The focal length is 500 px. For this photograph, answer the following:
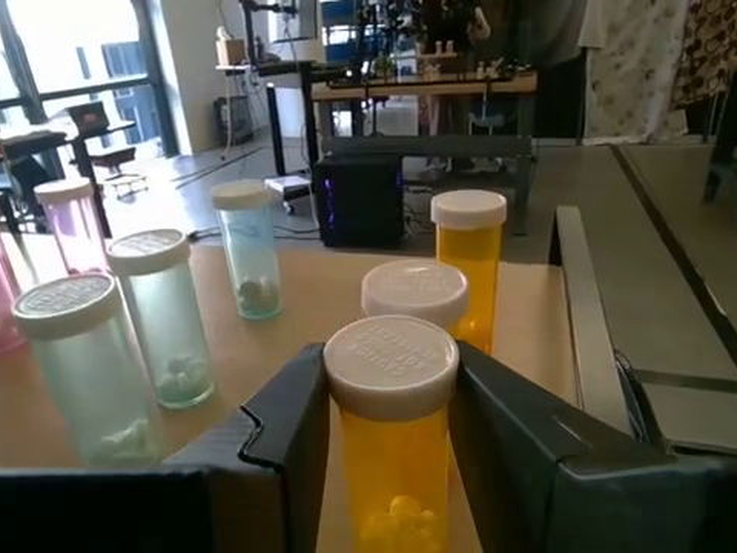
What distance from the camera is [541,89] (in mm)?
4711

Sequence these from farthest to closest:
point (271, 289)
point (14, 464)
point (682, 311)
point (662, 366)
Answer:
point (682, 311)
point (662, 366)
point (271, 289)
point (14, 464)

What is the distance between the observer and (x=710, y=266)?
2.472 m

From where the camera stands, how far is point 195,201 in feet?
12.494

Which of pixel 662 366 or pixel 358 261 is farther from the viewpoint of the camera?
pixel 662 366

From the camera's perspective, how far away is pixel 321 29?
10.722ft

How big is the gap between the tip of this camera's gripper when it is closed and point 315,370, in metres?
0.025

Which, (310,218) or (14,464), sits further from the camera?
(310,218)

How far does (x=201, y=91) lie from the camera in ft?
17.221

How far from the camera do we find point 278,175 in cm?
401.3

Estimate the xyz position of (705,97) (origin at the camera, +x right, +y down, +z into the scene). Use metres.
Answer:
(2.898, -1.542, 4.404)

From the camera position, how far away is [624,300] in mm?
2215

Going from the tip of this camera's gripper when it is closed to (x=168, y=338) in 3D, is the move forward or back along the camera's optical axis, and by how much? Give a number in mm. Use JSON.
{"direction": "forward", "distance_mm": 58}

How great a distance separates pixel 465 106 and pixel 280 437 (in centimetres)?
329.4

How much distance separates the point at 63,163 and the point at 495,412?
404.6cm

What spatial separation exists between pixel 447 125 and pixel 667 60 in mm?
2578

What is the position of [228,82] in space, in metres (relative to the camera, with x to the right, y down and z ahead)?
(-1.592, -2.191, 5.535)

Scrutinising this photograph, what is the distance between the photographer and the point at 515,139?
2.837 m

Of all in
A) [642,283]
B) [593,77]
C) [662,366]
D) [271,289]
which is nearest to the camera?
[271,289]

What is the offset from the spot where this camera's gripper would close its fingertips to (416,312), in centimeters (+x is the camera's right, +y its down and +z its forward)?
(0.8, -0.8, 3.1)

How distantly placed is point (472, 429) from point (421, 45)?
3.395 m

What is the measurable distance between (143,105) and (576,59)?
4149 millimetres

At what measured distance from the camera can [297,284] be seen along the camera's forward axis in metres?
0.269

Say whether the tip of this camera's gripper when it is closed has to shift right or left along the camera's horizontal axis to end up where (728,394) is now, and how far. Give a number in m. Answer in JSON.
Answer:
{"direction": "right", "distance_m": 1.151}

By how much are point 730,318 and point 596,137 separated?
3191 mm

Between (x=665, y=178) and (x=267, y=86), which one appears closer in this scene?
(x=267, y=86)

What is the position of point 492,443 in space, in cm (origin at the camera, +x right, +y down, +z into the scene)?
(1.9, 2.6, 7.9)
